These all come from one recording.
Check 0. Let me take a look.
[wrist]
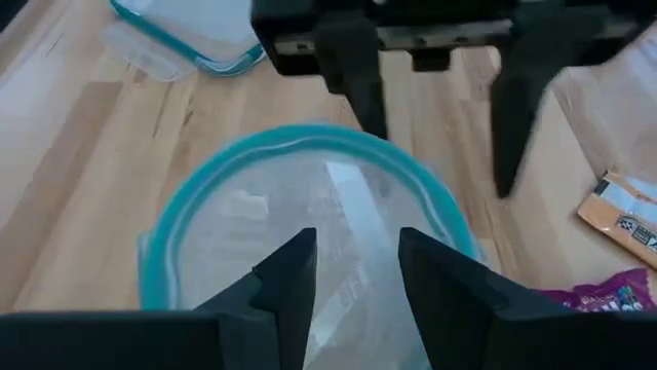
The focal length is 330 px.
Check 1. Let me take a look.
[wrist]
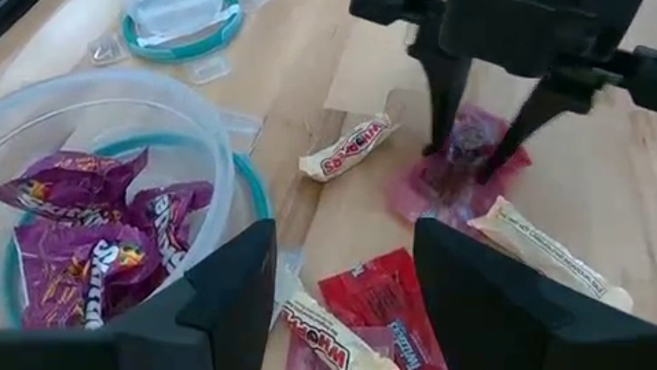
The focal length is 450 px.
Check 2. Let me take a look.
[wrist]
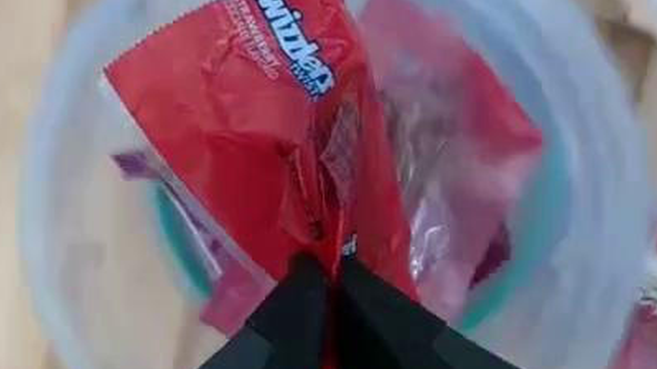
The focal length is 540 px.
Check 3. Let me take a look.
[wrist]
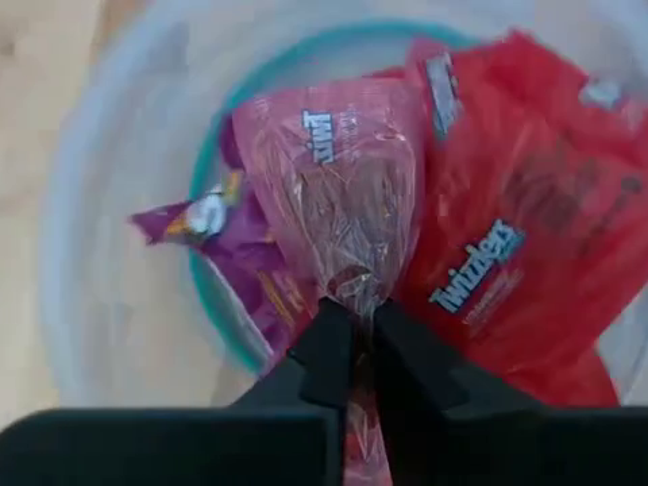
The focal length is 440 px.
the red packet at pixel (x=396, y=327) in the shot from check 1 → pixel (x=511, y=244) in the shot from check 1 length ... 84 mm
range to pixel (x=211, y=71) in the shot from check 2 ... 113 mm
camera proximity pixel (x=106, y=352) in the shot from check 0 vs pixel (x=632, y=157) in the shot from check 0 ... Pixel (x=106, y=352) in the shot from check 0
